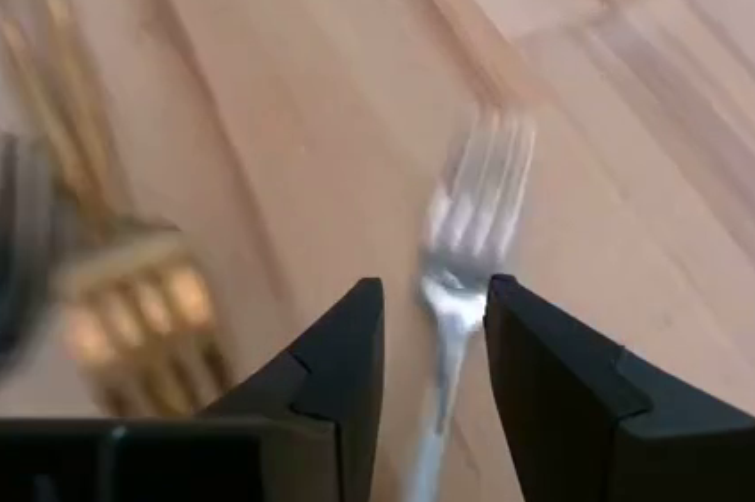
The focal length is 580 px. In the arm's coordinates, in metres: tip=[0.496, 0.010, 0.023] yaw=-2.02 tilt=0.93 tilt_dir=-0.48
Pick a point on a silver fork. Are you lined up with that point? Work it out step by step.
Silver fork: at (470, 239)
Going straight down, the gripper lands at: (427, 346)
Error right in the picture ≈ 0.012 m
Error up in the picture ≈ 0.028 m
Picture right, in the arm's axes = (cos(yaw), sin(yaw)) = (cos(-2.02), sin(-2.02)) = (-0.434, -0.901)
Picture up, in the arm's axes = (-sin(yaw), cos(yaw)) = (0.901, -0.434)
Move = error right × picture right + error up × picture up = 0.012 × (-0.434, -0.901) + 0.028 × (0.901, -0.434) = (0.020, -0.023) m
Goal = tip + move = (0.496, 0.010) + (0.020, -0.023) = (0.516, -0.013) m
Distance to move = √(0.020² + (-0.023)²) = 0.030 m
Lined up (within 0.02 m)? 0.030 ≥ 0.02, so no
